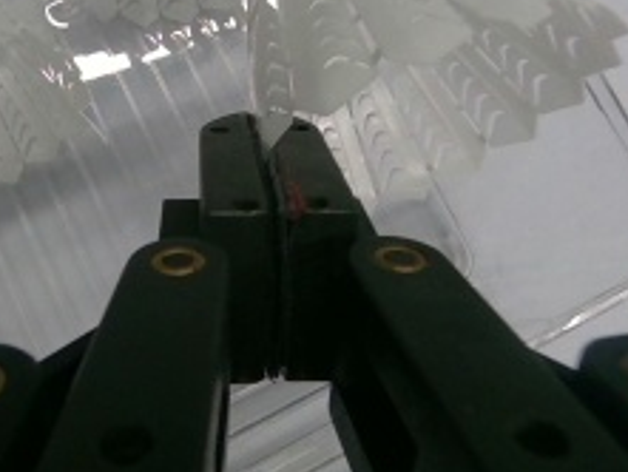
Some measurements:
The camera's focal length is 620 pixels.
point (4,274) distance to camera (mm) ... 211
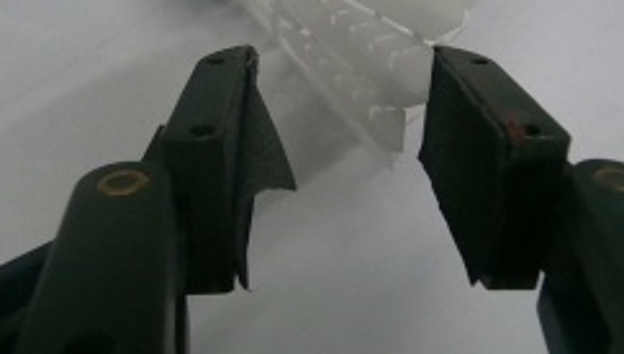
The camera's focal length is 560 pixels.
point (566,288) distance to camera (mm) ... 76
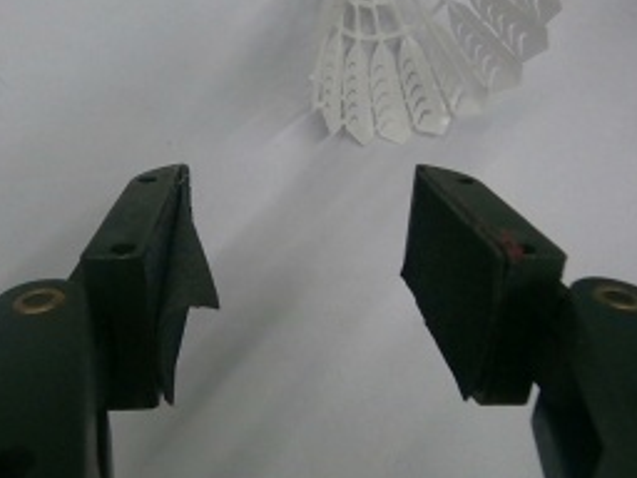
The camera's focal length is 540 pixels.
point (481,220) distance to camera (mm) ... 89
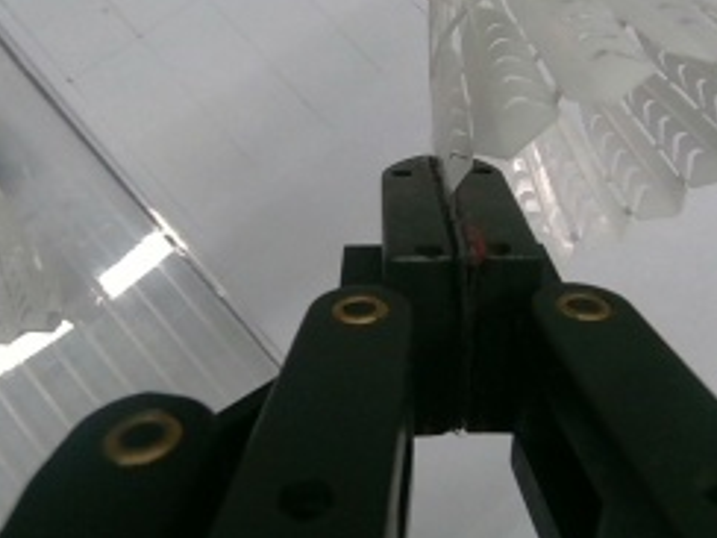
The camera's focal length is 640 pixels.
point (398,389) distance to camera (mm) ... 66
